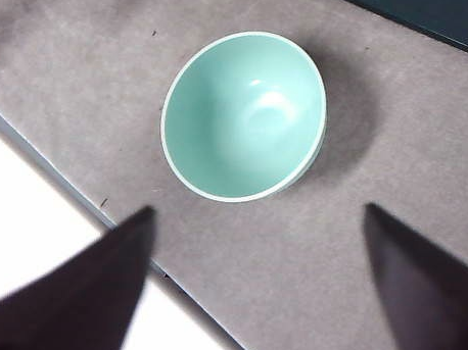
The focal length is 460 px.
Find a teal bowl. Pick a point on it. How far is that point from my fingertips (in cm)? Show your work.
Where the fingertips would meet: pixel (261, 219), depth ~ 12.3 cm
Teal bowl: pixel (243, 119), depth ~ 36.7 cm
Ahead = object depth - fingertip depth = 36.7 - 12.3 = 24.4 cm
Right of the fingertips ~ -1.2 cm
Down from the fingertips ~ -2.1 cm
Total distance = sqrt(ahead**2 + right**2 + down**2) = sqrt(24.4**2 + (-1.2)**2 + (-2.1)**2) = 24.5 cm
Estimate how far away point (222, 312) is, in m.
0.326
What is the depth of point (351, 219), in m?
0.315
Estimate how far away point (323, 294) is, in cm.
30.6
